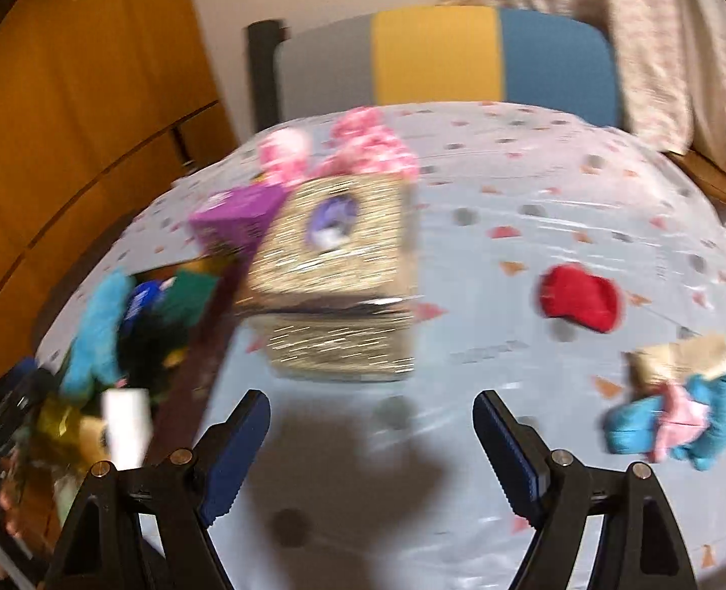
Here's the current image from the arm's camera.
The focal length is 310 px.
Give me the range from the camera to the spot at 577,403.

20.1 centimeters

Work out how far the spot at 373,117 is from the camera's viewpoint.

33.3 centimeters

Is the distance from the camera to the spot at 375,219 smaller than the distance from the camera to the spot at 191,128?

yes

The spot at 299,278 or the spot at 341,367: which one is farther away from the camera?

the spot at 341,367

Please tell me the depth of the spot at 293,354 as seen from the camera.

22.8 centimeters

